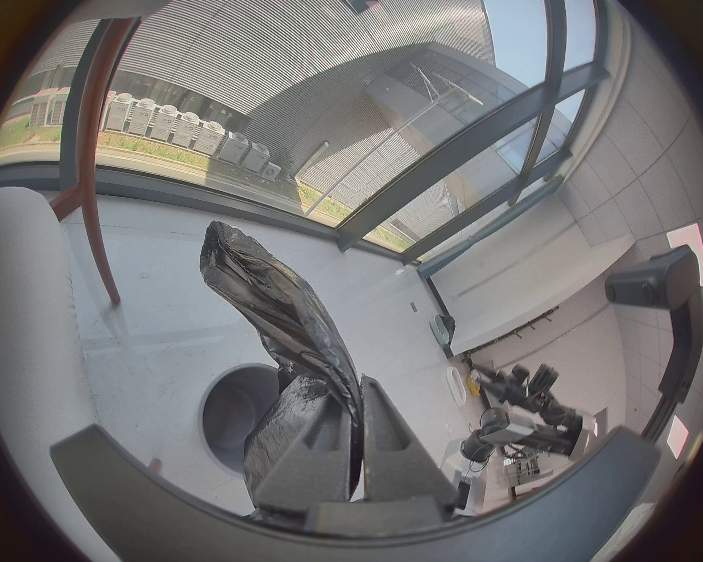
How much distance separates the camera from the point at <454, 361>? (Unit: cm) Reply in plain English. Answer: From the viewpoint of this photo, the point at <454, 361> is 244.9 centimeters away.
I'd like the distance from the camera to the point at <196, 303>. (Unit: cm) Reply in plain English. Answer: The point at <196, 303> lies at roughly 49.6 centimeters from the camera.
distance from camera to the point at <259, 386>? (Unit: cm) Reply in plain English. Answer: From the lens, the point at <259, 386> is about 38.5 centimeters away.
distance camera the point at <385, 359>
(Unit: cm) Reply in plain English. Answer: The distance between the lens and the point at <385, 359> is 113.4 centimeters.
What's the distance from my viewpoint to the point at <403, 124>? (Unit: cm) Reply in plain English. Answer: From the lens, the point at <403, 124> is about 78.6 centimeters away.
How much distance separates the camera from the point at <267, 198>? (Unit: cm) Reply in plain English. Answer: The depth of the point at <267, 198> is 87.4 centimeters.
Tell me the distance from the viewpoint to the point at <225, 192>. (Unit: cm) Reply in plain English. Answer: The point at <225, 192> lies at roughly 70.9 centimeters from the camera.
